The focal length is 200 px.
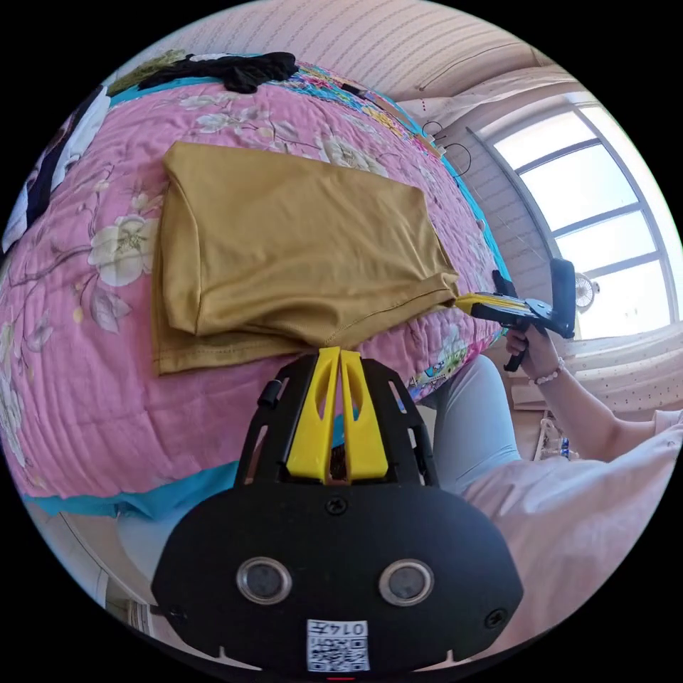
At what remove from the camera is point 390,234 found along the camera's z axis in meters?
0.340

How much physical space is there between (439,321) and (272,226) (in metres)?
0.345

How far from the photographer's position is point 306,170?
0.275 meters

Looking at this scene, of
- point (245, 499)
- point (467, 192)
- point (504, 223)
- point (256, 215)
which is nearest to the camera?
point (245, 499)

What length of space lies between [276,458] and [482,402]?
58.4 centimetres

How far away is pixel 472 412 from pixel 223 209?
662mm

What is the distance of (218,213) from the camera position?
181mm

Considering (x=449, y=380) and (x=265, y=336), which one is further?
(x=449, y=380)

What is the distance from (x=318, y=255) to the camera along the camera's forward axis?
0.253 m

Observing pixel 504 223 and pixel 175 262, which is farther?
pixel 504 223

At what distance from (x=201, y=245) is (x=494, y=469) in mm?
637

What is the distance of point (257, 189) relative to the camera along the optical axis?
0.702 feet

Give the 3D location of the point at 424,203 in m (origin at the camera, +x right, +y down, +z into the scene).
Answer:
(0.210, -0.382, 0.423)

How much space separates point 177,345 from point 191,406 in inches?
2.35

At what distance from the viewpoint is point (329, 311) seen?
237mm

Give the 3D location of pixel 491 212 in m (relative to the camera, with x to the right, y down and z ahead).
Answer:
(1.418, -1.310, 1.339)

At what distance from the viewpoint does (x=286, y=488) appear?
0.049m

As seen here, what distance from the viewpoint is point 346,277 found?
0.884 ft

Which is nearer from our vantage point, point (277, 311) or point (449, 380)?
point (277, 311)

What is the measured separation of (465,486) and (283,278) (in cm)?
52.9

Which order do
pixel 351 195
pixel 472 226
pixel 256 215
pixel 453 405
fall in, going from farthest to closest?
pixel 472 226, pixel 453 405, pixel 351 195, pixel 256 215

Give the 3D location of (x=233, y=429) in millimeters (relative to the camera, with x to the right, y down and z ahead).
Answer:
(-116, 83, 177)

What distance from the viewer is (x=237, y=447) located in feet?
0.596
